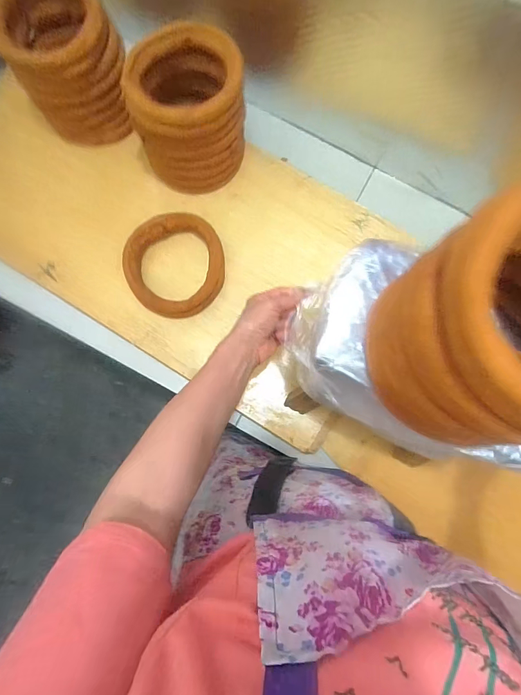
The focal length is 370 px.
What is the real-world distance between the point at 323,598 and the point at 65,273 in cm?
60.4

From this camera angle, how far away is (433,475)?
22.22 inches

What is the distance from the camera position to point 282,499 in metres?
0.389

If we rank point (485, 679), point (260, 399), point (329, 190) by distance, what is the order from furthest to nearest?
point (329, 190)
point (260, 399)
point (485, 679)

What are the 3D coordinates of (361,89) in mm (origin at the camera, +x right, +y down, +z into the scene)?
(177, -449, 643)

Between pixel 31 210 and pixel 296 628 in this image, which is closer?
pixel 296 628

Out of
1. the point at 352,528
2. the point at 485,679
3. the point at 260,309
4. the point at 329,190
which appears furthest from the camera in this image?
the point at 329,190

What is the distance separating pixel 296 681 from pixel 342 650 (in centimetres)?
2.6

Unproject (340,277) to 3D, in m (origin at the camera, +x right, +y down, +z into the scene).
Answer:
(0.081, -0.070, 0.371)

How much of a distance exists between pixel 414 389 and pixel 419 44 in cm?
59.5

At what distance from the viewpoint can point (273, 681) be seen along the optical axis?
6.52 inches

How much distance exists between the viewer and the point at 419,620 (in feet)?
0.668

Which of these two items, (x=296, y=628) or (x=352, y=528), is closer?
(x=296, y=628)

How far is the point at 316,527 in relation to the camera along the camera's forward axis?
26.0 centimetres

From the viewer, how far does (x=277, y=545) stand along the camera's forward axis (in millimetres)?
249

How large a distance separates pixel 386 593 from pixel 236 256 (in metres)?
0.505

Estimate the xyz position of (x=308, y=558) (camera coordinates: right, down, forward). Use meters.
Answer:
(0.030, 0.132, 0.231)

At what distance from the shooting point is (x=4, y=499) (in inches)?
53.26

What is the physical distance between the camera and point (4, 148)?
2.168ft

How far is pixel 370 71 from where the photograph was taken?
0.623 m

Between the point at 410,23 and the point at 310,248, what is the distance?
0.365 m

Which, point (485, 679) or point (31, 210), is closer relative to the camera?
point (485, 679)

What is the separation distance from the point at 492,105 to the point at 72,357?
4.586 feet
